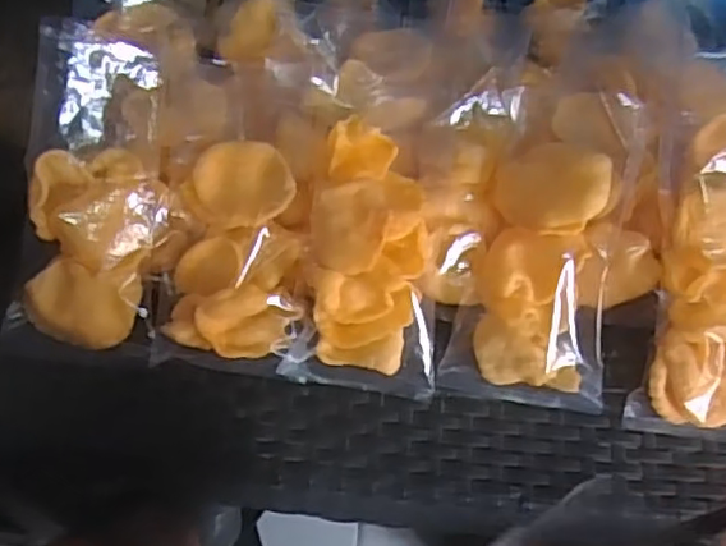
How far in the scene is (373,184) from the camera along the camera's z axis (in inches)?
18.69

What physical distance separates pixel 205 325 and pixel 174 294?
0.096ft

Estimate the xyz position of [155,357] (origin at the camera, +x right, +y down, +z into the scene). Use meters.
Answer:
(-0.124, 0.050, 0.471)

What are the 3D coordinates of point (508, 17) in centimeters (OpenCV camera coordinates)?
(11.0, -19.4, 59.7)

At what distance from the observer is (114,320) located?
463mm

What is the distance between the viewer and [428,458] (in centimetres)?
45.9

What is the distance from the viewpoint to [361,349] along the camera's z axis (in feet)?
1.543

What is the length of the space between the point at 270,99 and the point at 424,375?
0.202 metres

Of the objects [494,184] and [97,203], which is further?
[494,184]

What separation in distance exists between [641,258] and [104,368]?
0.329 meters

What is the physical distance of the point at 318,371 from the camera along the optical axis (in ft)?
1.576

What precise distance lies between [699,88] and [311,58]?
0.895ft

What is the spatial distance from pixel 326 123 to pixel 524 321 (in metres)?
0.171

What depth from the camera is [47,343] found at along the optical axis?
0.475 m

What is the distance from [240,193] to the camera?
48.3 cm

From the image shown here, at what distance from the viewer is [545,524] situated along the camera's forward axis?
32.1 cm

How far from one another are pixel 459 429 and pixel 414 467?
0.116 ft

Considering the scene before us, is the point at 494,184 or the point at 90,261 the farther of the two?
the point at 494,184

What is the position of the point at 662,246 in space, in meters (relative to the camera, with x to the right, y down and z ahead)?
(0.177, -0.016, 0.466)

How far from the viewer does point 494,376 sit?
0.475 m
